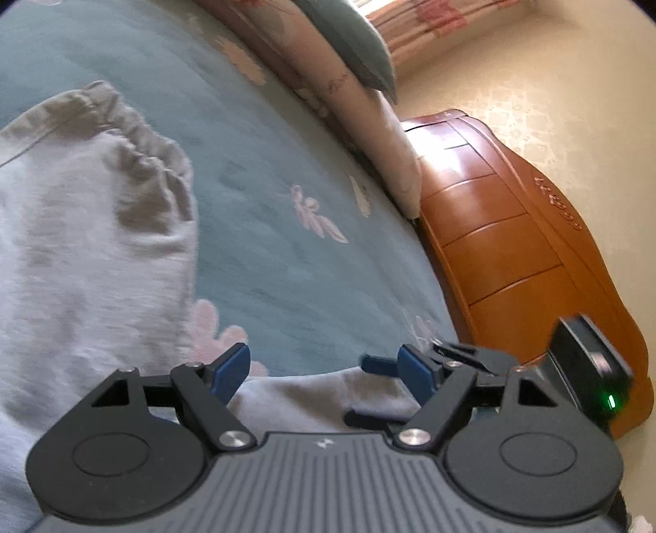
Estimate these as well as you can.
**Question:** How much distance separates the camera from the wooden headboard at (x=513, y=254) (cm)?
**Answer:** 92.2cm

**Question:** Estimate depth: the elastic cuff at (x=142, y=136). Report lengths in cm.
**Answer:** 16.4cm

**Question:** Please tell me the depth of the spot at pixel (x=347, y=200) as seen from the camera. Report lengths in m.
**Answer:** 0.553m

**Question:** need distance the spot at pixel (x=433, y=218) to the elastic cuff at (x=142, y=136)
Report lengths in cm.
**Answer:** 114.1cm

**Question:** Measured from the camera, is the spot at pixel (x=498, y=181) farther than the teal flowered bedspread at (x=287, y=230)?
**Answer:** Yes

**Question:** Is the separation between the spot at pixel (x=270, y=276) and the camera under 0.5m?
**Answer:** Yes

